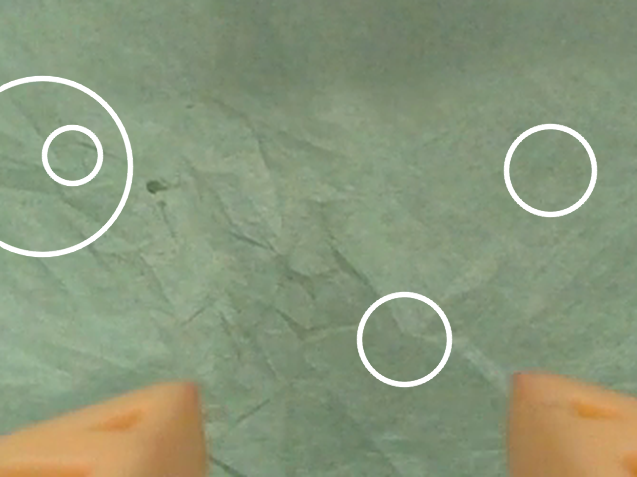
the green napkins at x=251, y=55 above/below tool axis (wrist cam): Up 0.8 inches.
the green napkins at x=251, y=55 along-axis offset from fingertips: 3.1 inches.
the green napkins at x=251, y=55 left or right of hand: Left.
